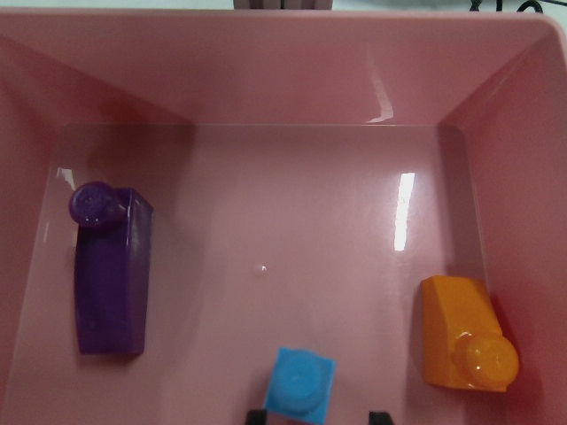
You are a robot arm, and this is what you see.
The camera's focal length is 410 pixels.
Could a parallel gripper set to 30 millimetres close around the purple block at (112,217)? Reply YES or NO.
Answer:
NO
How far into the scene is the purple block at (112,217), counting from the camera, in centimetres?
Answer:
23.0 centimetres
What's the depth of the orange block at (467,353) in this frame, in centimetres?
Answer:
20.6 centimetres
